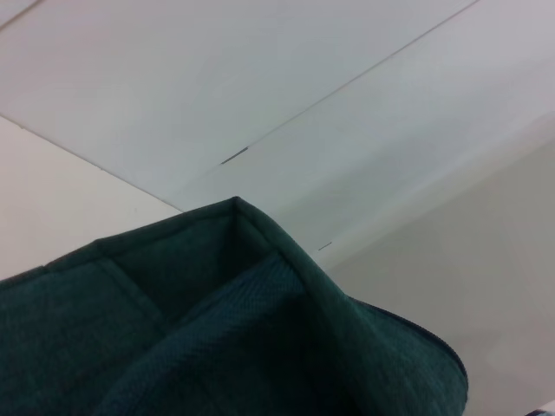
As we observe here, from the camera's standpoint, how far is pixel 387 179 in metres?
1.162

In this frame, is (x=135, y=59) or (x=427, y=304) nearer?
(x=135, y=59)

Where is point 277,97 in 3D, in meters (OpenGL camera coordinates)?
(0.007, 0.139, -0.651)

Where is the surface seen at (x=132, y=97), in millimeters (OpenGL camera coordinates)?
(-138, 112, -525)

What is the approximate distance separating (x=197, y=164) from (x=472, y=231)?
3.817ft

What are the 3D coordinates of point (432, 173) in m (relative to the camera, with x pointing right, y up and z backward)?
(0.390, 0.089, -1.293)

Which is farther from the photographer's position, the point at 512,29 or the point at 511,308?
the point at 511,308

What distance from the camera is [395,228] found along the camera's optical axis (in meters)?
1.619

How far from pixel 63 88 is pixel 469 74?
0.660 m

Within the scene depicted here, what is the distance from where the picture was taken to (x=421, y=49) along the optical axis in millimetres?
724

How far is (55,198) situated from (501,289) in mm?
1445

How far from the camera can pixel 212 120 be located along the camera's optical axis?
2.058 ft

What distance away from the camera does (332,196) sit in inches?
42.62

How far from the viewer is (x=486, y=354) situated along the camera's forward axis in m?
1.589

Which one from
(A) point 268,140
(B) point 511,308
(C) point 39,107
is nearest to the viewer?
(C) point 39,107

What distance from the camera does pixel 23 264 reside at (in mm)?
382

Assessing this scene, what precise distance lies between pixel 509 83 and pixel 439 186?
0.471 m

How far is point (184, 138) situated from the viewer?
633mm

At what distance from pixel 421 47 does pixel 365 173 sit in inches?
14.81

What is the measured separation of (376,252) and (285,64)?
112.9cm

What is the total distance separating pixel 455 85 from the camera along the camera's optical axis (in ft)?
2.906

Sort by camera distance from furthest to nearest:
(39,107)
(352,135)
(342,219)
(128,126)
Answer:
1. (342,219)
2. (352,135)
3. (128,126)
4. (39,107)

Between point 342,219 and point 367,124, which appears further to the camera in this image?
point 342,219
